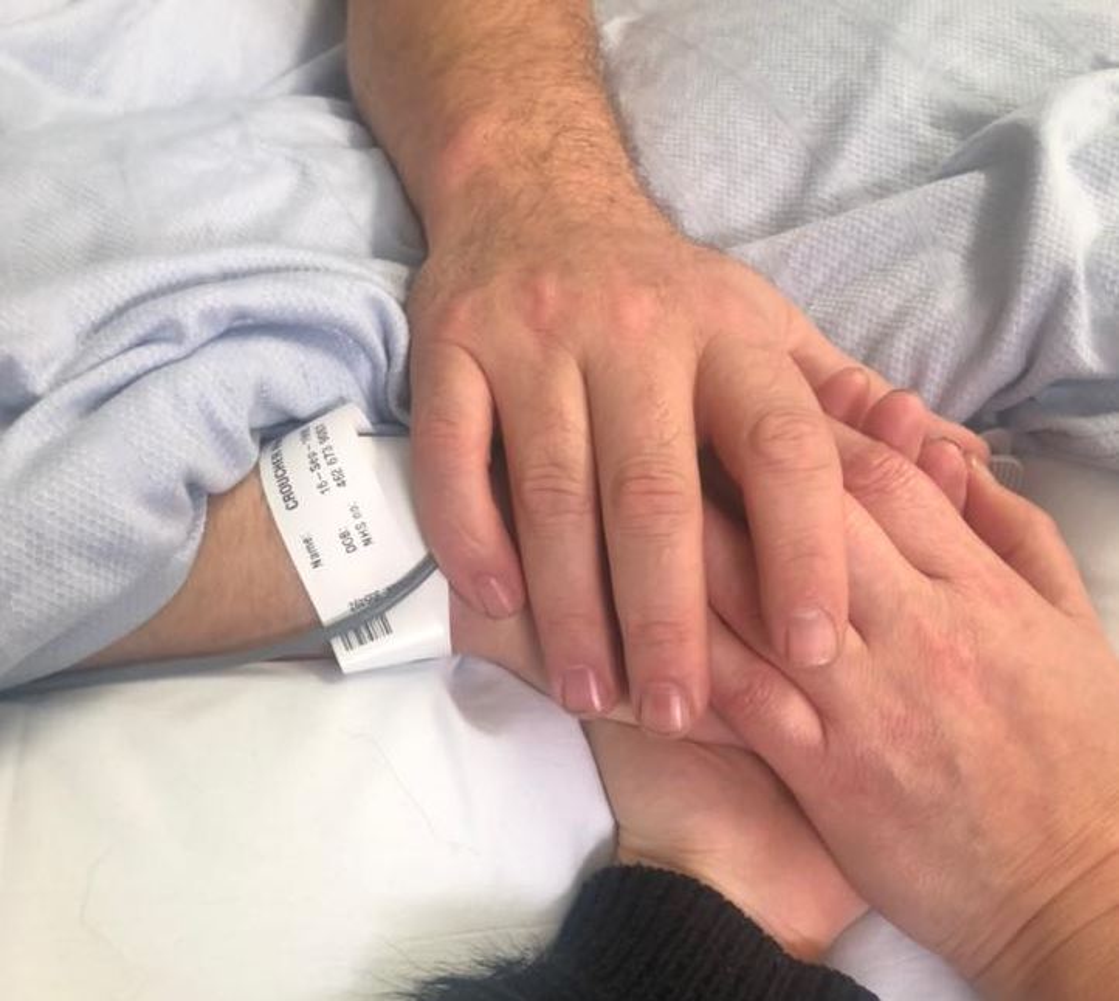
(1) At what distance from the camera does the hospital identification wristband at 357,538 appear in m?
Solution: 0.570
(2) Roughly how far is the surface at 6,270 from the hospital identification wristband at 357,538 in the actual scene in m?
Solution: 0.138
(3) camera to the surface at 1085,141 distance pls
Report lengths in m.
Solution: 0.627
